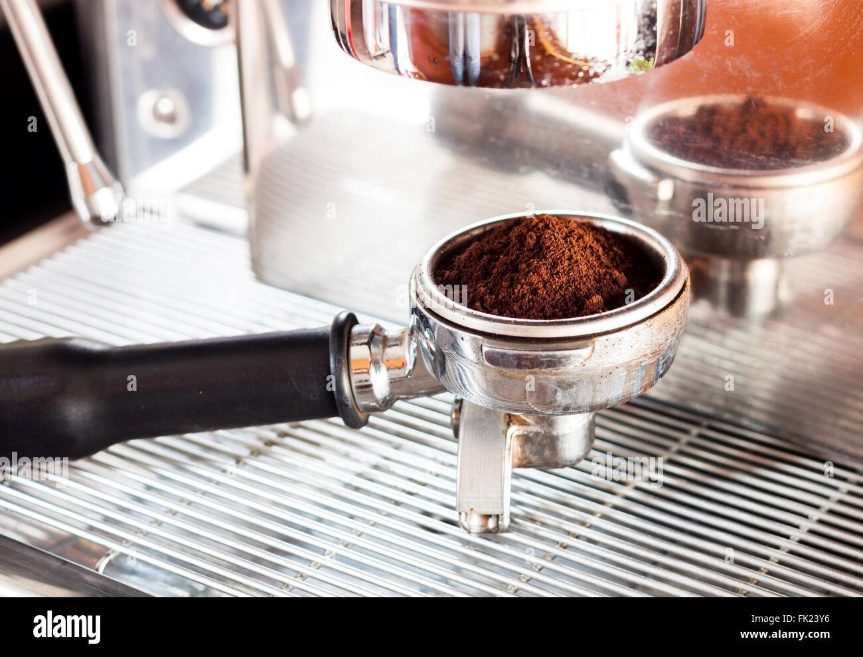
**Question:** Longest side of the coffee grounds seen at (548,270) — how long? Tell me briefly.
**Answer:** Estimated 5.8 centimetres.

